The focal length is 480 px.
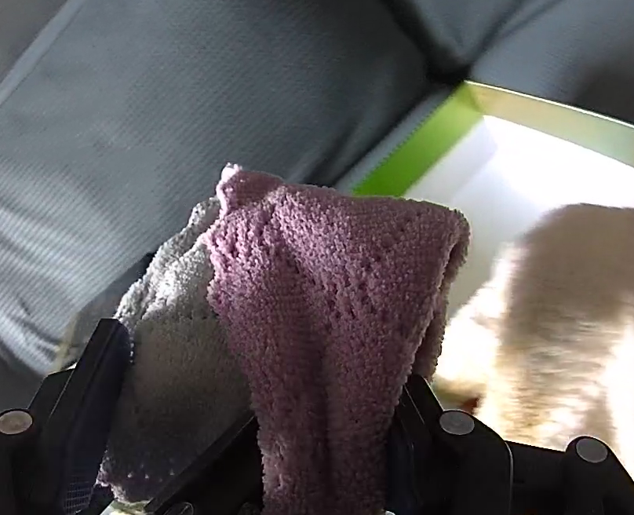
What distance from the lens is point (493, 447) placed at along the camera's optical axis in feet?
0.270

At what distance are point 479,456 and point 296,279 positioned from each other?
5.4 centimetres

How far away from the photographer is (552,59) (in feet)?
1.383

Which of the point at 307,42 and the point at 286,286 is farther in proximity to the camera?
the point at 307,42

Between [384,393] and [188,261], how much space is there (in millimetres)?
60

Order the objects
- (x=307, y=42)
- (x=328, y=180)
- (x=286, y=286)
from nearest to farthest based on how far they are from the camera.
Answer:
(x=286, y=286) → (x=307, y=42) → (x=328, y=180)

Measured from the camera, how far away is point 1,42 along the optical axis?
54.1 centimetres

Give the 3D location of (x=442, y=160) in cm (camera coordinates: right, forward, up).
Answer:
(9.8, 36.1, 7.2)

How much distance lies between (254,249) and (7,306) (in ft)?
2.011

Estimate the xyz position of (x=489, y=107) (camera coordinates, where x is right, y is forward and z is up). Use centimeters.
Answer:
(13.6, 34.4, 11.0)

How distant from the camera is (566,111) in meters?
0.263

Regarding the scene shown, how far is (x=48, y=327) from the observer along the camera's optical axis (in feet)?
1.889

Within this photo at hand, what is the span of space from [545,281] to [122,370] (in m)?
0.138

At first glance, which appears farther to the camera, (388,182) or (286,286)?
(388,182)

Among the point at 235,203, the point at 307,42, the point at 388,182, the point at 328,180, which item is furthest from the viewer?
the point at 328,180

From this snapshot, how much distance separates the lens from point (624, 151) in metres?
0.238

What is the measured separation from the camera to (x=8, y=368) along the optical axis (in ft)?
2.076

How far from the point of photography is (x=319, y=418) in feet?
0.309

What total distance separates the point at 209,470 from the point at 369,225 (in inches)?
2.48

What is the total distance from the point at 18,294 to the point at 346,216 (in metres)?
0.602

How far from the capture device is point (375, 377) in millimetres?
94

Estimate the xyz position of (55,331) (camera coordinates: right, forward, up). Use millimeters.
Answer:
(-345, 578, -108)

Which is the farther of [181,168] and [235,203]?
[181,168]
